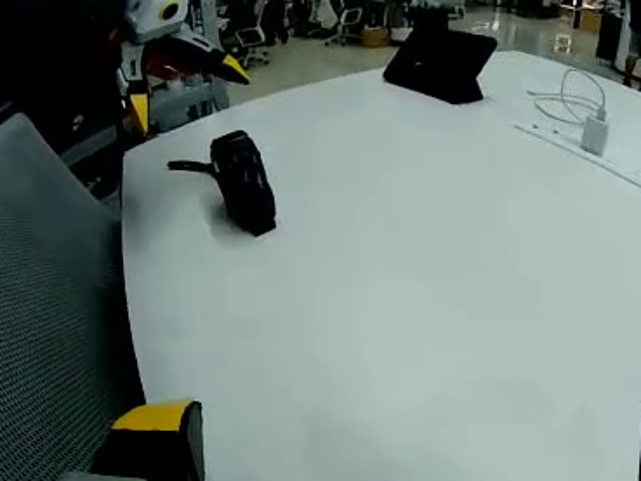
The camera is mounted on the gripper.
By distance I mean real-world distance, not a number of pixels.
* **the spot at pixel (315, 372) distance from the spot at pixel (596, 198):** 0.37m
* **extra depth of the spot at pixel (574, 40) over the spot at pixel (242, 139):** 3.75m
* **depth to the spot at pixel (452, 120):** 0.54m
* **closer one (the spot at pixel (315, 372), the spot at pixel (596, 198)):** the spot at pixel (315, 372)
